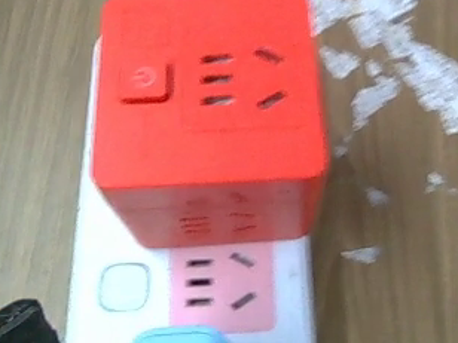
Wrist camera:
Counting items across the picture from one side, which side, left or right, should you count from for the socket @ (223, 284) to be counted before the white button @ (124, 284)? right
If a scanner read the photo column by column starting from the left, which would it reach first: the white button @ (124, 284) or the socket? the white button
